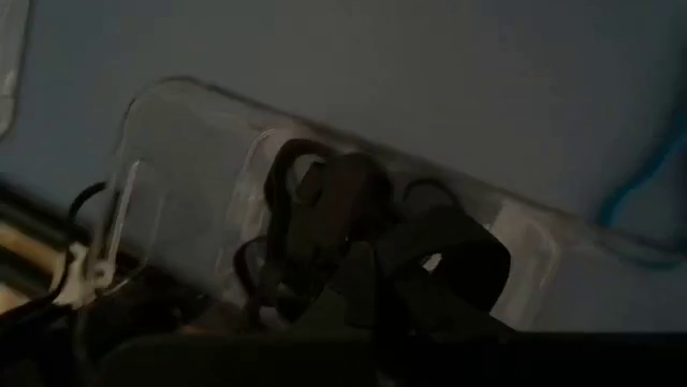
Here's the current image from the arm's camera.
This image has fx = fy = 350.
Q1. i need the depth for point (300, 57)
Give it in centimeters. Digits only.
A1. 24.3

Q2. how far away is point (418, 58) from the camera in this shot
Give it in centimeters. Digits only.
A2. 22.8

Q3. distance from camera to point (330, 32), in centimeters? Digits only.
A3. 23.7

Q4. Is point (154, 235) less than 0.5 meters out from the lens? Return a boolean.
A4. true

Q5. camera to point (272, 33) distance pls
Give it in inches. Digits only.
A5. 9.7

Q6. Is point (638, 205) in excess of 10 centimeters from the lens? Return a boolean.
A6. true

